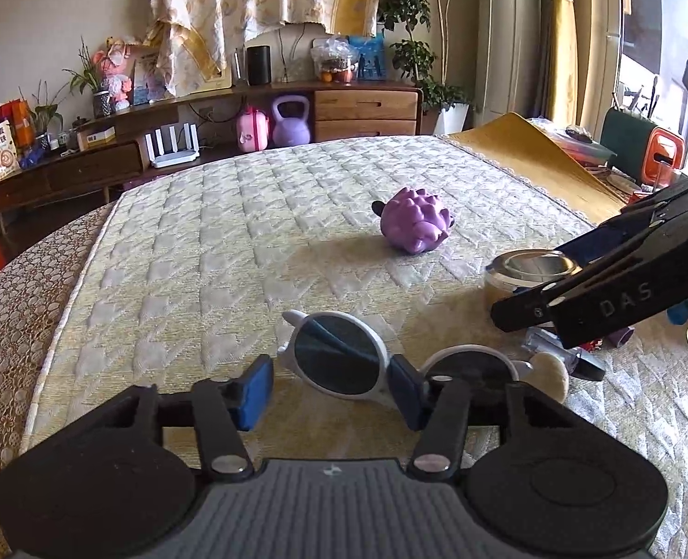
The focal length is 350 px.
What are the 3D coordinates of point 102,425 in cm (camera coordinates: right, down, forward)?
(-5.8, 3.6, 6.3)

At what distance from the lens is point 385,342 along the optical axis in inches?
7.57

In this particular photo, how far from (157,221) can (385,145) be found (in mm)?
357

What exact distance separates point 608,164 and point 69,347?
880mm

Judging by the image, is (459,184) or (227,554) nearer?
(227,554)

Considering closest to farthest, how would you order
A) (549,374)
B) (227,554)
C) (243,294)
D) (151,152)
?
1. (227,554)
2. (549,374)
3. (243,294)
4. (151,152)

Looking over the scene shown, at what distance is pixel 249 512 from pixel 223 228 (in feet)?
0.909

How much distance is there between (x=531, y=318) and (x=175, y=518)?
0.166 metres

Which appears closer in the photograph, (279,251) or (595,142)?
(279,251)

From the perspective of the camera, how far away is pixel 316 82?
59.80 inches

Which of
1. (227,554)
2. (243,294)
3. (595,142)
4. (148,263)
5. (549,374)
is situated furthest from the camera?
(595,142)

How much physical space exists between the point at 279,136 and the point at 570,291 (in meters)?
1.588

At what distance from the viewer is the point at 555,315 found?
12.3 centimetres

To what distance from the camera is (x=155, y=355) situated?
176mm

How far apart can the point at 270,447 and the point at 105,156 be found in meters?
1.733

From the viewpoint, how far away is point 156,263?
25.0 centimetres

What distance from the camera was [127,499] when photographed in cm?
4.2

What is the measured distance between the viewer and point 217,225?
0.987 ft

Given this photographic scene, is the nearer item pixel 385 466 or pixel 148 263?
pixel 385 466

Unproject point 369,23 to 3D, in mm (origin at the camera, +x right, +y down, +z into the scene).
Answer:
(139, -1245, 1351)

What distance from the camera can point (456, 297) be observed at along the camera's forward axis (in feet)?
0.734

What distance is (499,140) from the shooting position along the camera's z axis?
56.1cm

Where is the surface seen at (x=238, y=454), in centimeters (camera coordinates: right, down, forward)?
(-2.1, 3.6, 6.2)
